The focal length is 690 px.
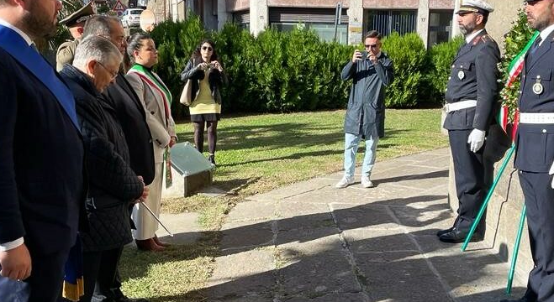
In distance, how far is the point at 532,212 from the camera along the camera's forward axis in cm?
396

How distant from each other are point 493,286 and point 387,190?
3.31m

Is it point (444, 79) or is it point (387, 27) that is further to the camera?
point (387, 27)

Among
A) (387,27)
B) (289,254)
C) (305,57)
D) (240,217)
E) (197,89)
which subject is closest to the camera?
(289,254)

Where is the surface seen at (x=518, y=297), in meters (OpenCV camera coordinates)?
(1.55, 0.94, 4.31)

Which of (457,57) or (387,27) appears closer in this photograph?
(457,57)

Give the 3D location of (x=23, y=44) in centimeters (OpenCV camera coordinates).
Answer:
(-91, -38, 254)

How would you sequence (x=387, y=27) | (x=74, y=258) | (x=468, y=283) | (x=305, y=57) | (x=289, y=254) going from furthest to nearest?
(x=387, y=27), (x=305, y=57), (x=289, y=254), (x=468, y=283), (x=74, y=258)

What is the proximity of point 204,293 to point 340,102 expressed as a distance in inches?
514

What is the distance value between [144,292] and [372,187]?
3.82m

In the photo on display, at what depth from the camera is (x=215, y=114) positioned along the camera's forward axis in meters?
9.43

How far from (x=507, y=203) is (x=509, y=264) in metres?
0.46

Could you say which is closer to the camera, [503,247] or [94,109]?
[94,109]

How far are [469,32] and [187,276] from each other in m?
3.01

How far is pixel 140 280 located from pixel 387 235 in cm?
214

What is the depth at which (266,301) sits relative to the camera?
4.49m

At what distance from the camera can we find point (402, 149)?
10948mm

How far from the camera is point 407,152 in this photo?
10.7 m

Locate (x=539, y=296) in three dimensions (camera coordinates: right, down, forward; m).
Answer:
(1.51, 0.84, 3.87)

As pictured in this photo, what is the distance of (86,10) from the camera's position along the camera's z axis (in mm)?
5474

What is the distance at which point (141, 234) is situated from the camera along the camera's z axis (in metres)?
5.56

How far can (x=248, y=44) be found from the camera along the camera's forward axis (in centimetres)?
1650

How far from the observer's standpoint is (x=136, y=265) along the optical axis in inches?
210
